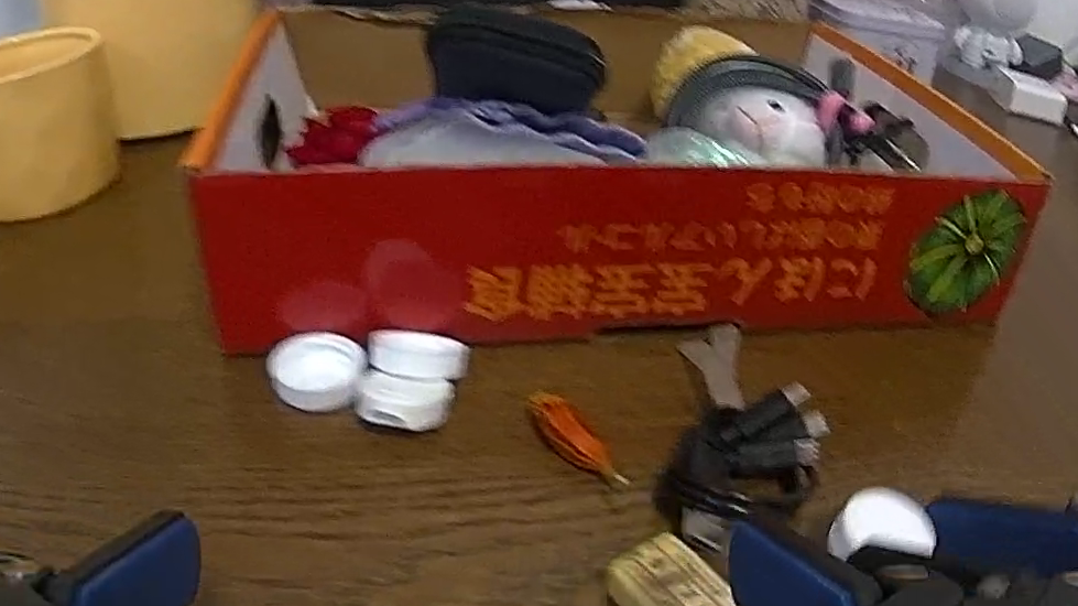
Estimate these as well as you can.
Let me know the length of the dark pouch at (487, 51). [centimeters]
Around 6.9 cm, longest side.
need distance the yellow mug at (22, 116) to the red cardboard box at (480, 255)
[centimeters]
About 24.0 cm, straight-line.
